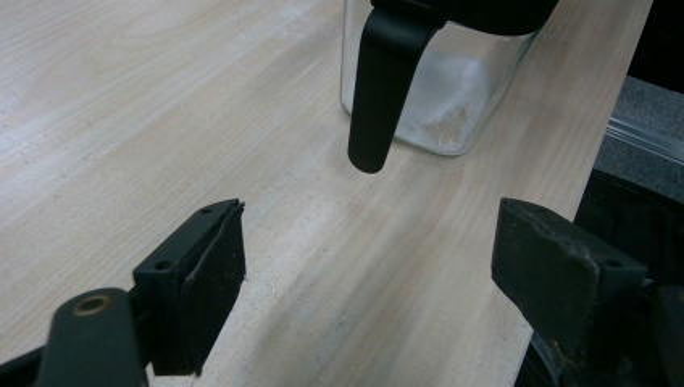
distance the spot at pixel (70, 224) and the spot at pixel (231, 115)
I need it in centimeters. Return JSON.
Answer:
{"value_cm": 8.5}
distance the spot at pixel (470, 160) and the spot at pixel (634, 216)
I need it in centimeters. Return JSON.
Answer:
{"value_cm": 23.8}
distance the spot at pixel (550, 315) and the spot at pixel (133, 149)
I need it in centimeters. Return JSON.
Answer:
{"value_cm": 17.7}
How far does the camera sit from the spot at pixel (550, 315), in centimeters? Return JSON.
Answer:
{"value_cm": 7.5}
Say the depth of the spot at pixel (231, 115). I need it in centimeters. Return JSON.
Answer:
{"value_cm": 18.0}
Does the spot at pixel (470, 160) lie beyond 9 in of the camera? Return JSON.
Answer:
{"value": false}
